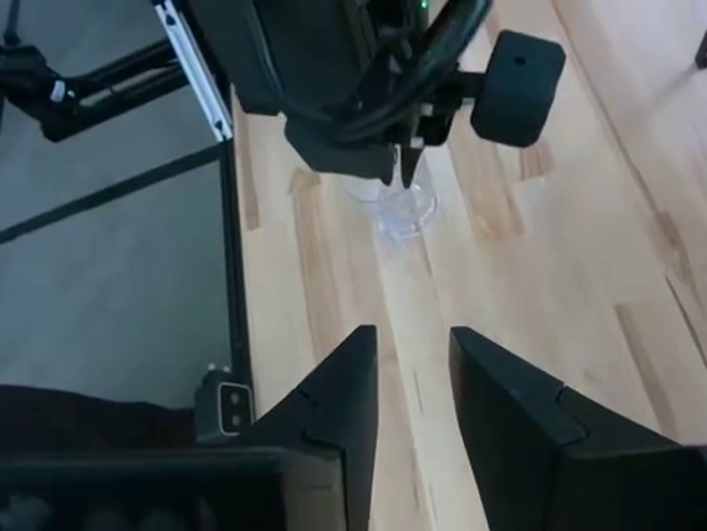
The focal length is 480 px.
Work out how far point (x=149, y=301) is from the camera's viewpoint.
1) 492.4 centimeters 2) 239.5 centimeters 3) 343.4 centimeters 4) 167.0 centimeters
4
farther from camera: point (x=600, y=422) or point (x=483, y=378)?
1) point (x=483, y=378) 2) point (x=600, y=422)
1
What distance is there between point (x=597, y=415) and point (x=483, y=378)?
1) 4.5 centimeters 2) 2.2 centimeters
2
